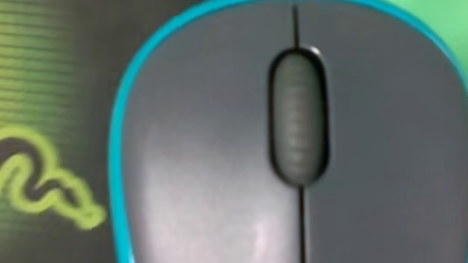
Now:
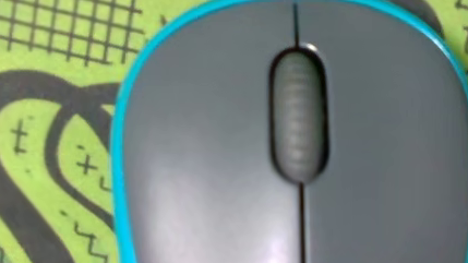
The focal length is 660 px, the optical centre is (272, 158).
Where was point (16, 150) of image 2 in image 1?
out of view
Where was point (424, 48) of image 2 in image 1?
moved
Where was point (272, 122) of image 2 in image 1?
moved
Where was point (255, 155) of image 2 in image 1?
moved
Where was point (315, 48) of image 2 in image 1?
moved
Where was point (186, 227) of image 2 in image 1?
moved
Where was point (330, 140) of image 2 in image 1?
moved
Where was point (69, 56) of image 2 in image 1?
out of view
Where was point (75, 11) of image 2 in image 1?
out of view
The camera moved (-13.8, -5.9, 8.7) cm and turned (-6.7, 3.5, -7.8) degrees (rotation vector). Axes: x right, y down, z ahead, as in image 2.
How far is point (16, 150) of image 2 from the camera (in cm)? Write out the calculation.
Same point in image 1: out of view, so can't triangulate
Depth ≈ 13.2 cm
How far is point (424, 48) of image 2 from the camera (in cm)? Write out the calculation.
Same point in image 1: it moved, so can't triangulate
Depth ≈ 10.0 cm
